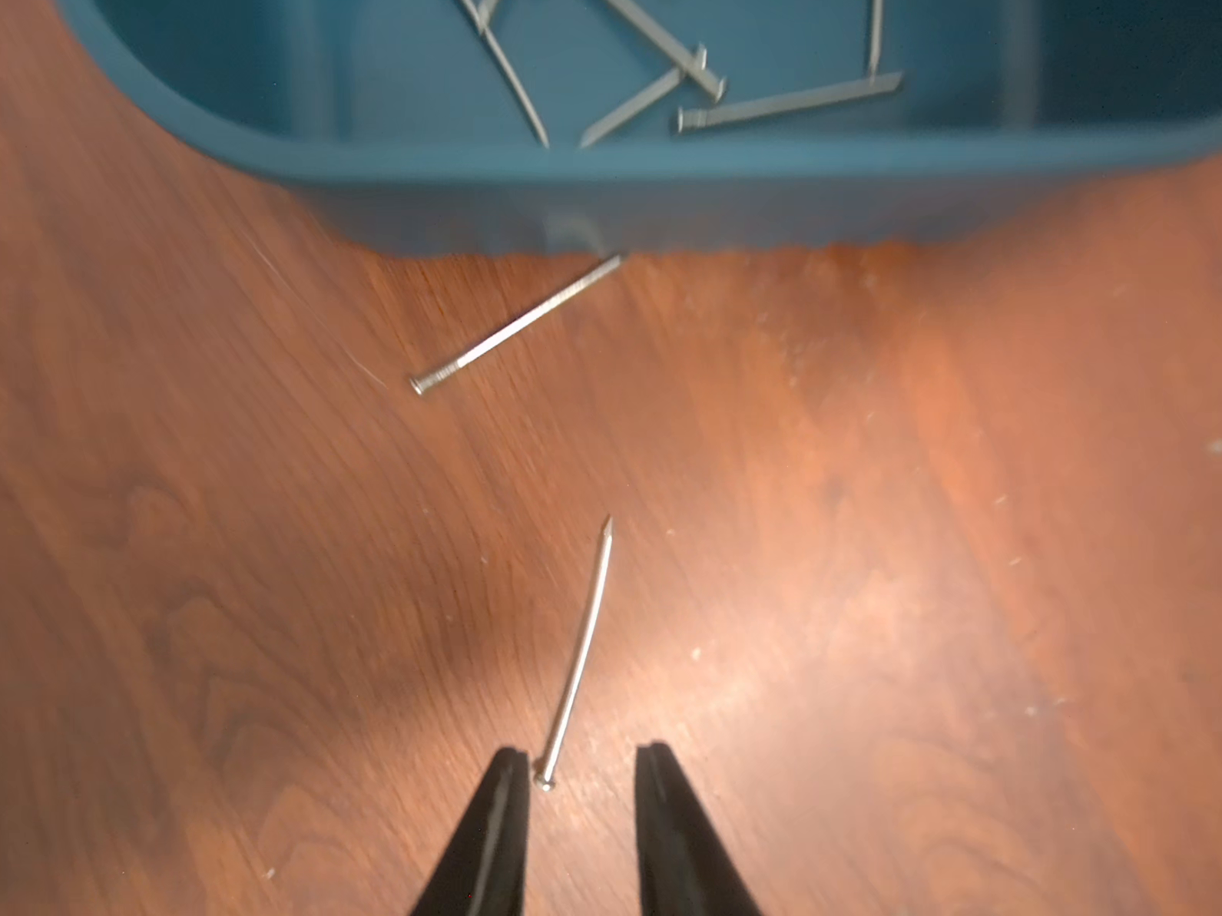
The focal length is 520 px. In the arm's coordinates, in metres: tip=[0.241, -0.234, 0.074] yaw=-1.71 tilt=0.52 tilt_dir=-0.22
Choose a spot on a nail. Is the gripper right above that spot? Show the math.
Nail: pixel (861, 88)
Spot straight below the gripper: (579, 651)
Error right in the image ≈ 0.084 m
Error up in the image ≈ 0.157 m
Image right, in the arm's axes = (cos(yaw), sin(yaw)) = (cos(-1.71), sin(-1.71)) = (-0.139, -0.990)
Image up, in the arm's axes = (-sin(yaw), cos(yaw)) = (0.990, -0.139)
Move = error right · image right + error up · image up = 0.084 · (-0.139, -0.990) + 0.157 · (0.990, -0.139) = (0.144, -0.105) m
New position = tip + move = (0.241, -0.234) + (0.144, -0.105) = (0.385, -0.339) m
Distance to move = √(0.144² + (-0.105)²) = 0.178 m
Lined up (within 0.02 m)? 0.178 ≥ 0.02, so no
